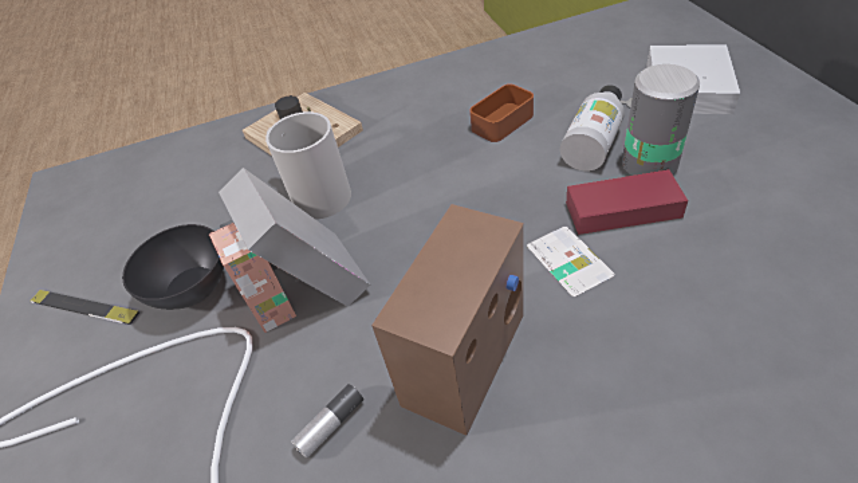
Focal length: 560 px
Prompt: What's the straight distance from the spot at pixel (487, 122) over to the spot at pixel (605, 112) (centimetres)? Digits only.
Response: 15.0

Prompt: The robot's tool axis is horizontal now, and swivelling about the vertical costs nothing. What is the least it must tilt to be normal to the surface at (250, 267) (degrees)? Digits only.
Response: 0

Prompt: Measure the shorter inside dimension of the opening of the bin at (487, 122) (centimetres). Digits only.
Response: 4.8

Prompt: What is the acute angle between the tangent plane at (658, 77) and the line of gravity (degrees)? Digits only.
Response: 90

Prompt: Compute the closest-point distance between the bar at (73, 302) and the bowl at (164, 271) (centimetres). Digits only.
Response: 2.7

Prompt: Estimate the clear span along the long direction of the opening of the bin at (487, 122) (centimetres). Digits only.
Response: 8.1

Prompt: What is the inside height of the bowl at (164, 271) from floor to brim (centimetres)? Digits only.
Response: 4.6

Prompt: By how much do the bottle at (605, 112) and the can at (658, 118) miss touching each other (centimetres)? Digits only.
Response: 1.5

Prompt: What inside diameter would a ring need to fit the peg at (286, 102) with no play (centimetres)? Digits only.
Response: 3.7

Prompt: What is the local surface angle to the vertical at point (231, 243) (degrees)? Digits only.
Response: 90

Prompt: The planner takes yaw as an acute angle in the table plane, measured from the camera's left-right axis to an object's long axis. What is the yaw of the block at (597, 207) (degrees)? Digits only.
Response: 6

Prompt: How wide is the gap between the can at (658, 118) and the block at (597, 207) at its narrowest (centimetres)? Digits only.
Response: 1.0

